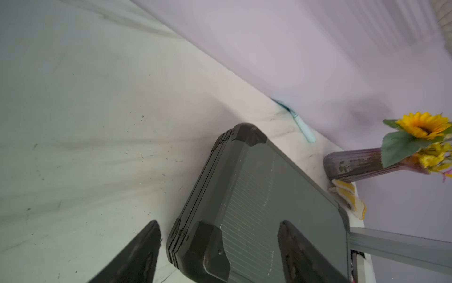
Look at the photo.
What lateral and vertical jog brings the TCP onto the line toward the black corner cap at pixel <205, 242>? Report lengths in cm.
left by 1.9 cm; down by 8.3 cm

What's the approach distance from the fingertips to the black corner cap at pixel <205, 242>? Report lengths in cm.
4.4 cm

